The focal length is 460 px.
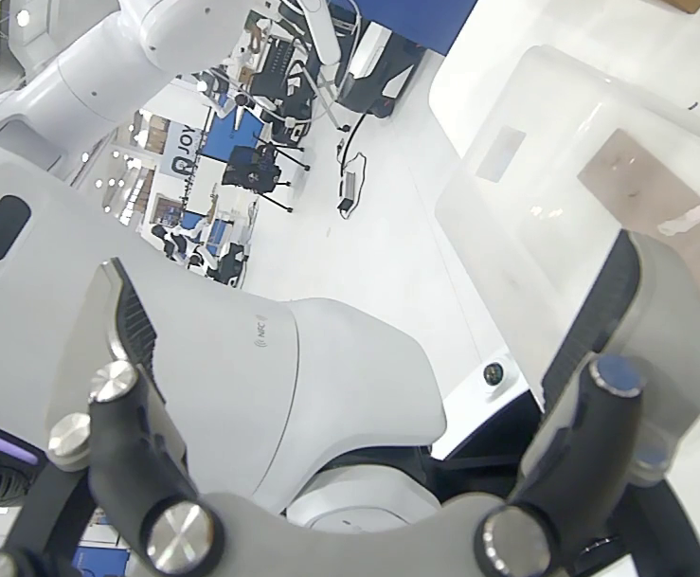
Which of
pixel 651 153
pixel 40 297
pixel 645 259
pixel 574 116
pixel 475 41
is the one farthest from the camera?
pixel 475 41

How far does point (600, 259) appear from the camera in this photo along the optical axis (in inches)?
15.80

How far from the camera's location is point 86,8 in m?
5.448

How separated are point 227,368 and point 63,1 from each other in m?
6.826

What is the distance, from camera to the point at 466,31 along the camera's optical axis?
0.683 m

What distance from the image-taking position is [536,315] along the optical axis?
44.8cm

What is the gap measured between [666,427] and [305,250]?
350.2 cm

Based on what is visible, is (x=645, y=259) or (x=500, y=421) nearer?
(x=645, y=259)

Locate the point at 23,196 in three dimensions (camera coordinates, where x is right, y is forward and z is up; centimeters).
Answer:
(-26.1, 34.4, 7.2)

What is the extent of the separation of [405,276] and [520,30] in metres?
1.808

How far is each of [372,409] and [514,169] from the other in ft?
0.955

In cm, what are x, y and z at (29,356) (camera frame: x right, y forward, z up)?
(-21.4, 30.0, -4.7)

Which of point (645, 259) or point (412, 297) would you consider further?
point (412, 297)

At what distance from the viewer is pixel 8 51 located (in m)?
4.720

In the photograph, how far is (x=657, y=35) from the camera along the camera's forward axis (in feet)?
1.260

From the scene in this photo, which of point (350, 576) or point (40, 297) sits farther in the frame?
point (40, 297)

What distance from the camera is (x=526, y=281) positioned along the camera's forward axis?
469 mm

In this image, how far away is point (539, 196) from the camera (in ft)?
1.564

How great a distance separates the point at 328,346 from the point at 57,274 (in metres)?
0.260

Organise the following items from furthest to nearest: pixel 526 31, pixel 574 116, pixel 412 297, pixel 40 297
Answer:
pixel 412 297 → pixel 526 31 → pixel 574 116 → pixel 40 297

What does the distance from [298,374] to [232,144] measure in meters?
4.151

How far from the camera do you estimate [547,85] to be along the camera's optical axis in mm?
414

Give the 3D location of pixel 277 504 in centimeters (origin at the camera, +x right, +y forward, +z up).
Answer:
(-6.6, 45.0, -20.5)
